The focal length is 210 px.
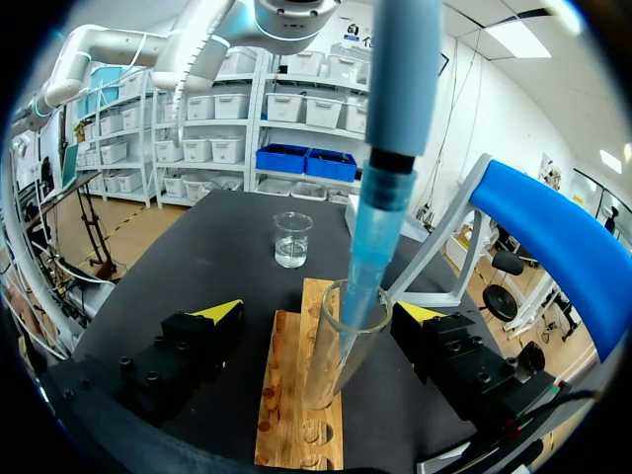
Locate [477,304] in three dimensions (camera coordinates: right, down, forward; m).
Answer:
(1.384, 0.648, 1.365)

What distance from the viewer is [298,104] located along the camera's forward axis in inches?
55.14

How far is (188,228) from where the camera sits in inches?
16.38

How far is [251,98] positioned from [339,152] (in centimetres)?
108.6

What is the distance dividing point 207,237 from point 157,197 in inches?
87.06

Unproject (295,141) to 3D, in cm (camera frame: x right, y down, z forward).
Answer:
(-26.5, -96.3, 209.2)

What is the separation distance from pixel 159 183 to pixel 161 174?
0.119 m

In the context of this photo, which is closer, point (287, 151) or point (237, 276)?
point (237, 276)

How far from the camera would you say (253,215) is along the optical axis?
0.515 metres

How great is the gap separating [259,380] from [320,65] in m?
1.899

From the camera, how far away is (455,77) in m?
1.564

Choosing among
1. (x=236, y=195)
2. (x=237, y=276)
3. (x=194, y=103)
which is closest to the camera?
(x=237, y=276)

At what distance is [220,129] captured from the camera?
6.281 ft

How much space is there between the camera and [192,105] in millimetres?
1425

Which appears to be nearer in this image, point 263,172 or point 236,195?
point 236,195

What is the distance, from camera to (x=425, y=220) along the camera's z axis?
8.108 feet

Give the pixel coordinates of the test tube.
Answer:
(346, 345)

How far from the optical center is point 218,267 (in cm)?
33.7
